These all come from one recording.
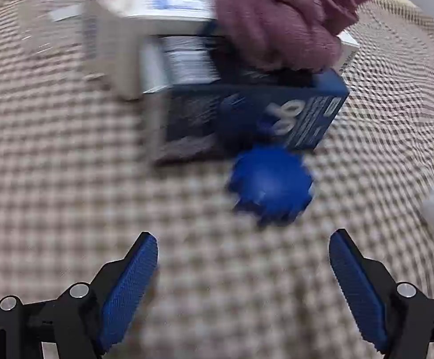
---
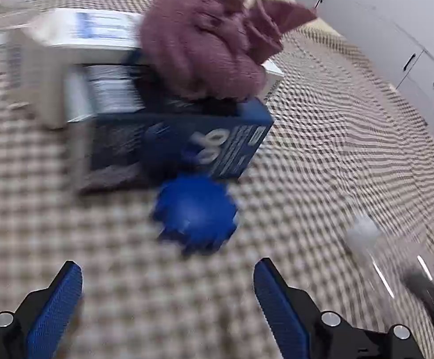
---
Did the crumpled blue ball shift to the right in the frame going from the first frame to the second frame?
no
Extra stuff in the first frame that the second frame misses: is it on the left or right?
left
